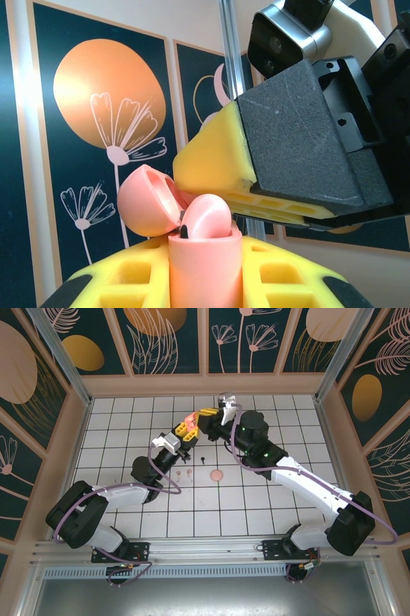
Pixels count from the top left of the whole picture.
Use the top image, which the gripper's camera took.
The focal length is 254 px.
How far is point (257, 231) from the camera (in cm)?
84.6
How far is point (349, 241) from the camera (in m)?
0.659
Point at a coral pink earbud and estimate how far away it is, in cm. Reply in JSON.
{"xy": [206, 219], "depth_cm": 7.2}
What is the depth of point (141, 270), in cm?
6.9
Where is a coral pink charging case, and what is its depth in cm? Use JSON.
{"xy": [205, 269], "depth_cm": 6.3}
